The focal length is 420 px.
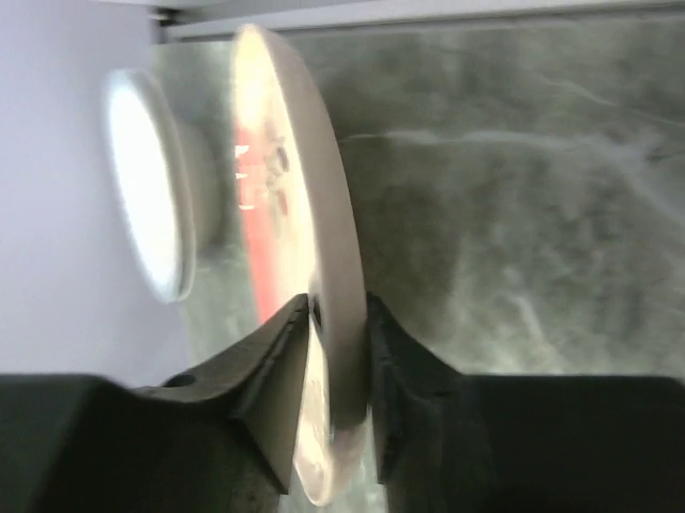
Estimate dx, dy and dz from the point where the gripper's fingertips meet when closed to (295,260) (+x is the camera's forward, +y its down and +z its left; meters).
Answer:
(0.081, -0.015, 0.025)

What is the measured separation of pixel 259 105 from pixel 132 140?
25.5cm

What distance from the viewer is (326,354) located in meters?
0.12

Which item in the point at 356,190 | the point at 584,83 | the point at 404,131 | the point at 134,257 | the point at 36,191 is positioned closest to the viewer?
the point at 584,83

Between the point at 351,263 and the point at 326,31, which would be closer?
the point at 351,263

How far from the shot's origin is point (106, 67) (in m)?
0.43

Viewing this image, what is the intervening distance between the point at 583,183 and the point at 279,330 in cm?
9.7

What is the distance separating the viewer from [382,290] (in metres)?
0.21

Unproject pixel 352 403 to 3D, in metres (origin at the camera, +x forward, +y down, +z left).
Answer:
(0.126, 0.044, -0.001)

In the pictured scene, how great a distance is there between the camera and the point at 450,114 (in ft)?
0.52

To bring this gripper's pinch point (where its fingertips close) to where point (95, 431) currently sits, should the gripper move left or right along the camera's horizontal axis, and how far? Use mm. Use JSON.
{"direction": "left", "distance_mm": 18}

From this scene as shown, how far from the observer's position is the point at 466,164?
155 millimetres

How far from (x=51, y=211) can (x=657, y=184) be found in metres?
0.54

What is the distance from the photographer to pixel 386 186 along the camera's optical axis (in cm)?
19.2

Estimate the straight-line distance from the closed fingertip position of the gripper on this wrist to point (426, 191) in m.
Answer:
0.06

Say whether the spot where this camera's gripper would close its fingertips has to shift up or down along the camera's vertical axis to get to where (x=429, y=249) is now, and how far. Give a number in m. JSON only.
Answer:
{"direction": "up", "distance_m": 0.021}

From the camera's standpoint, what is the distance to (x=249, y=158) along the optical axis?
0.25 meters

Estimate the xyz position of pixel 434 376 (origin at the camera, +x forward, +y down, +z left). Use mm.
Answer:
(78, 23, -15)

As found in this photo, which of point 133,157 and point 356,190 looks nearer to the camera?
point 356,190

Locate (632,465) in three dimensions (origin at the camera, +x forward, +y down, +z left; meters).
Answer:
(0.030, 0.015, -0.020)

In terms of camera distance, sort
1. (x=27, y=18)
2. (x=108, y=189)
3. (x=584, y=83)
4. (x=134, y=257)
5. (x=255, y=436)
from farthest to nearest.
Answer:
(x=134, y=257) > (x=108, y=189) > (x=27, y=18) > (x=584, y=83) > (x=255, y=436)

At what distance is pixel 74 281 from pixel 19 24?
10.63 inches

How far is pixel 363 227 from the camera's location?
0.21 m

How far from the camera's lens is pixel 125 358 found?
57.4 cm

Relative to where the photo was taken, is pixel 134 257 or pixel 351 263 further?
pixel 134 257

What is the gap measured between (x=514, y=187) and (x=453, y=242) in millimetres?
35

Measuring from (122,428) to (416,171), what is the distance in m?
0.15
